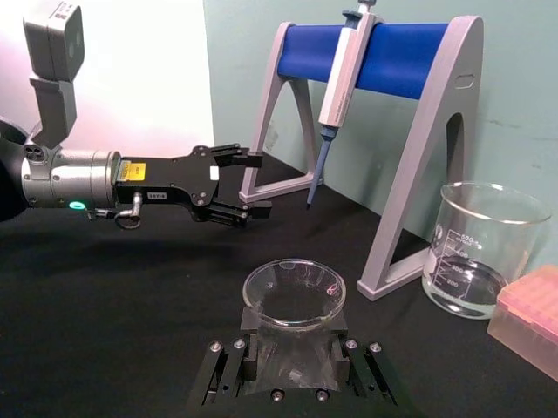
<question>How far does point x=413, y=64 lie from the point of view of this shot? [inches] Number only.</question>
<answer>12.9</answer>
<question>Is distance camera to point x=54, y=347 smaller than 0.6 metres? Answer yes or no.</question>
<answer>yes</answer>
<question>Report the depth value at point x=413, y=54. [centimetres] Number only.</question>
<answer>32.8</answer>
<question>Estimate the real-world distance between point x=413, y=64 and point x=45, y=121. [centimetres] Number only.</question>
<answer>32.6</answer>
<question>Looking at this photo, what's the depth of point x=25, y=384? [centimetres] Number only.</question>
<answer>27.5</answer>
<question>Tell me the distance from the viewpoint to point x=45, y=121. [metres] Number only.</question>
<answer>0.265</answer>
